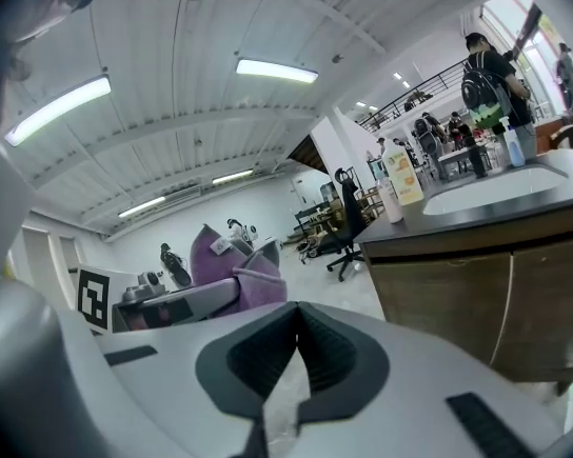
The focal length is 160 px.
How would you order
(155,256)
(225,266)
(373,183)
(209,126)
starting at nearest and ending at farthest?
(225,266) < (209,126) < (373,183) < (155,256)

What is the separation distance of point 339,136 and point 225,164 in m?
2.864

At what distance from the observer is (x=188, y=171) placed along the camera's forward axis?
336.7cm

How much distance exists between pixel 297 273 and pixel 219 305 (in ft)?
8.582

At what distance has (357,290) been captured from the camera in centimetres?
145.0

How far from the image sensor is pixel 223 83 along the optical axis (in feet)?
5.436

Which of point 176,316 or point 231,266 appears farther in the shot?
point 231,266

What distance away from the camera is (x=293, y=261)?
3.415m

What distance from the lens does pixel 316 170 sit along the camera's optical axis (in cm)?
520.2

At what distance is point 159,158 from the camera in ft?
8.003

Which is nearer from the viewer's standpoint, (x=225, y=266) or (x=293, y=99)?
(x=225, y=266)

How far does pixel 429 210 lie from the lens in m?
0.396

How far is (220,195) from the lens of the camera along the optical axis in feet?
14.103

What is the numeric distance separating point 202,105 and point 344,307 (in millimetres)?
3164

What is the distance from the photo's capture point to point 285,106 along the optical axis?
2757 mm

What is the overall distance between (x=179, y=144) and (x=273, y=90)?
192.4 centimetres

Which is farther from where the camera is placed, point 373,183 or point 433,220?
point 373,183

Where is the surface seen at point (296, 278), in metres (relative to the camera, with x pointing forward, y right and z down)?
(2.476, 0.155, 0.790)

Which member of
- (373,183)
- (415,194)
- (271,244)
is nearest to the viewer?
(271,244)

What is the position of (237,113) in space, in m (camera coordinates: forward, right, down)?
(2.303, -0.860, -1.962)

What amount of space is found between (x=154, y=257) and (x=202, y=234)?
469.5 centimetres

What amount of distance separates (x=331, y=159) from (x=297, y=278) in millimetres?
2951

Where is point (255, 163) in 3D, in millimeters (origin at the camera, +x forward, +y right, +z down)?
(4226, -881, -1818)
